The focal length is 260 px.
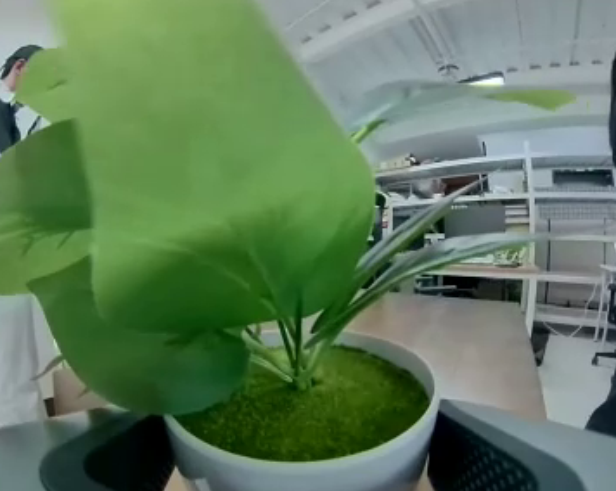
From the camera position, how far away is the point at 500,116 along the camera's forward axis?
2711 mm

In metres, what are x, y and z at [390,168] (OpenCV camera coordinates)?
(0.991, -0.946, 3.110)

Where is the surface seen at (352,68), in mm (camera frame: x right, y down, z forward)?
(477, -1939, 2623)

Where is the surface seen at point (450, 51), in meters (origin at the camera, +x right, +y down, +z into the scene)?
(1.399, -1.967, 2.171)

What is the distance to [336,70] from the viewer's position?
2661mm

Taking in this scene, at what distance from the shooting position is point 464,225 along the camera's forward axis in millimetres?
2297

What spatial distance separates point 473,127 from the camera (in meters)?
2.95

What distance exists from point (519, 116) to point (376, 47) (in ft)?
6.36

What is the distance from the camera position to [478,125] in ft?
9.48

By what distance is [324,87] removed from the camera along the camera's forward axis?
284.7 cm

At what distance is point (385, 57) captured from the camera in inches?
94.93

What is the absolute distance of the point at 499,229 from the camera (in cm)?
211.1

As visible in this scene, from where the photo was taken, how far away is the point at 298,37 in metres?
2.17
